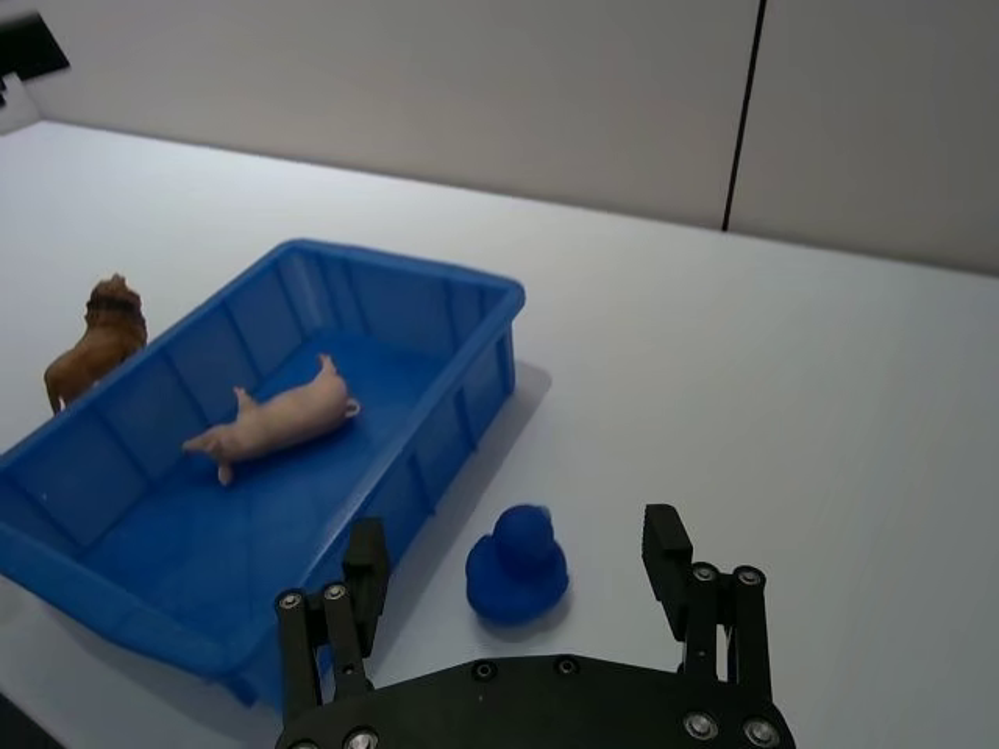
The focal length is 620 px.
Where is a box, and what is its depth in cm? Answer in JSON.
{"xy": [406, 269], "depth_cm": 36.7}
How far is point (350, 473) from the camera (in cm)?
34.3
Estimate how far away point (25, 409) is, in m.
0.42
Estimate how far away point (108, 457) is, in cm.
31.7
